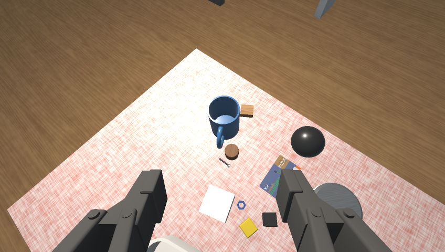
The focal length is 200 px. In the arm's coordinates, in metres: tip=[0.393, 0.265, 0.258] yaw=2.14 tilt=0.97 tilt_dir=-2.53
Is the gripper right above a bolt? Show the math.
Bolt: pixel (225, 163)
Where the gripper would land if it went straight down: (230, 205)
Gap right in the picture ≈ -0.011 m
Gap up in the picture ≈ 0.091 m
Picture right, in the arm's axes = (cos(yaw), sin(yaw)) = (cos(2.14), sin(2.14)) = (-0.539, 0.842)
Picture up, in the arm's axes = (-sin(yaw), cos(yaw)) = (-0.842, -0.539)
Move = gap right * picture right + gap up * picture up = -0.011 * (-0.539, 0.842) + 0.091 * (-0.842, -0.539) = (-0.071, -0.058) m
Target = tip + move = (0.393, 0.265) + (-0.071, -0.058) = (0.322, 0.207) m
Length of the move = sqrt((-0.071)^2 + (-0.058)^2) = 0.092 m
Lined up (within 0.02 m)? 0.092 >= 0.02, so no
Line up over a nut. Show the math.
Nut: pixel (244, 204)
Where the gripper would land if it went straight down: (230, 205)
Gap right in the picture ≈ 0.026 m
Gap up in the picture ≈ 0.006 m
Picture right, in the arm's axes = (cos(yaw), sin(yaw)) = (cos(2.14), sin(2.14)) = (-0.539, 0.842)
Picture up, in the arm's axes = (-sin(yaw), cos(yaw)) = (-0.842, -0.539)
Move = gap right * picture right + gap up * picture up = 0.026 * (-0.539, 0.842) + 0.006 * (-0.842, -0.539) = (-0.019, 0.019) m
Target = tip + move = (0.393, 0.265) + (-0.019, 0.019) = (0.374, 0.284) m
Length of the move = sqrt((-0.019)^2 + 0.019^2) = 0.027 m
Lined up to begin with (within 0.02 m)? 0.027 >= 0.02, so no
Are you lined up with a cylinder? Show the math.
Cylinder: pixel (231, 152)
Where the gripper would land if it went straight down: (230, 205)
Gap right in the picture ≈ 0.005 m
Gap up in the picture ≈ 0.110 m
Picture right, in the arm's axes = (cos(yaw), sin(yaw)) = (cos(2.14), sin(2.14)) = (-0.539, 0.842)
Picture up, in the arm's axes = (-sin(yaw), cos(yaw)) = (-0.842, -0.539)
Move = gap right * picture right + gap up * picture up = 0.005 * (-0.539, 0.842) + 0.110 * (-0.842, -0.539) = (-0.095, -0.055) m
Target = tip + move = (0.393, 0.265) + (-0.095, -0.055) = (0.298, 0.210) m
Length of the move = sqrt((-0.095)^2 + (-0.055)^2) = 0.110 m
Lined up (within 0.02 m)? 0.110 >= 0.02, so no
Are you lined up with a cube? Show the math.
Cube: pixel (248, 228)
Where the gripper would land if it went straight down: (230, 205)
Gap right in the picture ≈ 0.031 m
Gap up in the picture ≈ -0.037 m
Picture right, in the arm's axes = (cos(yaw), sin(yaw)) = (cos(2.14), sin(2.14)) = (-0.539, 0.842)
Picture up, in the arm's axes = (-sin(yaw), cos(yaw)) = (-0.842, -0.539)
Move = gap right * picture right + gap up * picture up = 0.031 * (-0.539, 0.842) + (-0.037) * (-0.842, -0.539) = (0.014, 0.046) m
Target = tip + move = (0.393, 0.265) + (0.014, 0.046) = (0.407, 0.311) m
Length of the move = sqrt(0.014^2 + 0.046^2) = 0.048 m
Lined up (within 0.02 m)? 0.048 >= 0.02, so no
